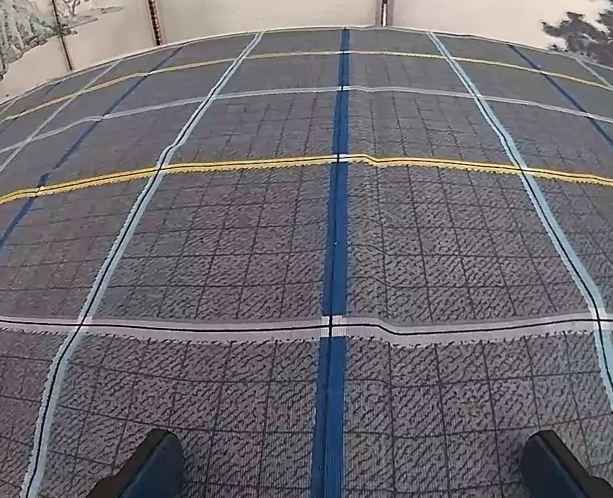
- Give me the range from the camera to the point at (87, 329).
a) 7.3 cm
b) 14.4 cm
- b) 14.4 cm
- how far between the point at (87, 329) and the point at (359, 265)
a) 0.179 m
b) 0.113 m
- b) 0.113 m
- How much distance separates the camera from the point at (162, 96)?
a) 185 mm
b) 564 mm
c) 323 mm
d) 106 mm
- c) 323 mm
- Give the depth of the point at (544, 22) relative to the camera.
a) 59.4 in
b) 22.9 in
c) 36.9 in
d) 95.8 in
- b) 22.9 in
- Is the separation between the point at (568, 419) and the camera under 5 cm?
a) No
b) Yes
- a) No
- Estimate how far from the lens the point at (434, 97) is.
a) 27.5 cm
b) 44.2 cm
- a) 27.5 cm
